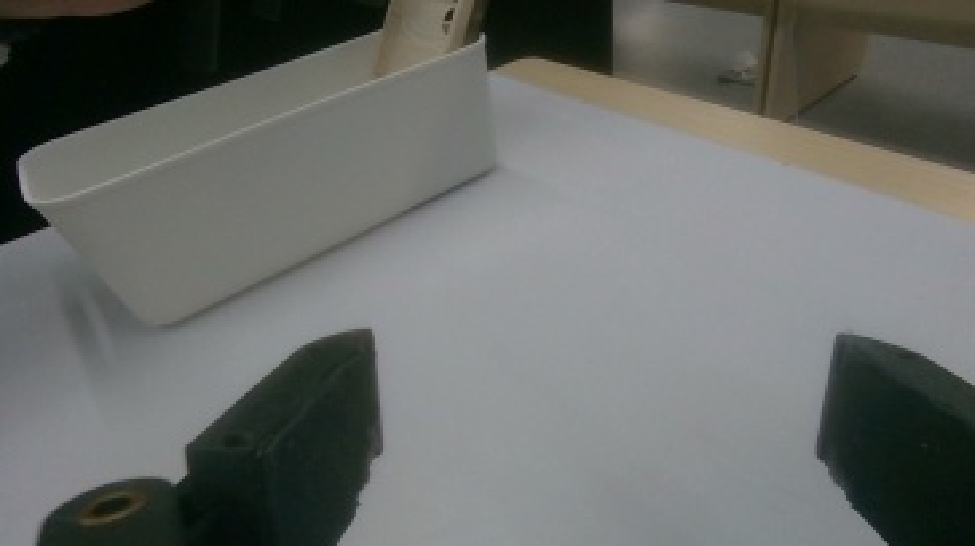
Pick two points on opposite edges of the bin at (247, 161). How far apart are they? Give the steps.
True span: about 25.8 cm
Edge pixels: (73, 248), (485, 79)
Span in the image = sqrt((485 - 73)^2 + (248 - 79)^2) = 445 px
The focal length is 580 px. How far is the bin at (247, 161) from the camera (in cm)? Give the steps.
Depth = focal length * true span / span in the image = 580 * 25.8 / 445 = 33.6 cm
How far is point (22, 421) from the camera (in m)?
0.306
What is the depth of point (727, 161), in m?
0.418
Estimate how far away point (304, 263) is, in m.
0.384
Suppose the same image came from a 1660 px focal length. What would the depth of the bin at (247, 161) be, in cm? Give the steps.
Depth = focal length * true span / span in the image = 1660 * 25.8 / 445 = 96.2 cm
